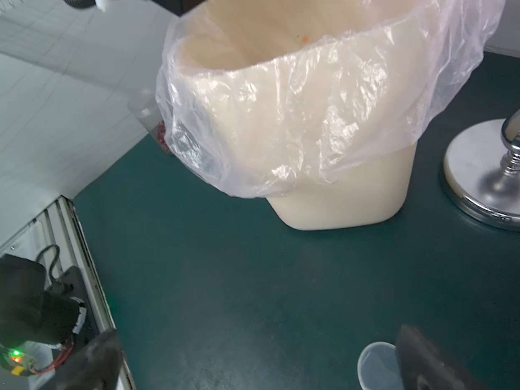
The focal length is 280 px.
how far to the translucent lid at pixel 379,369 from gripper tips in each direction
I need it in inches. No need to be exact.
5 inches right, 8 inches down and 5 inches forward

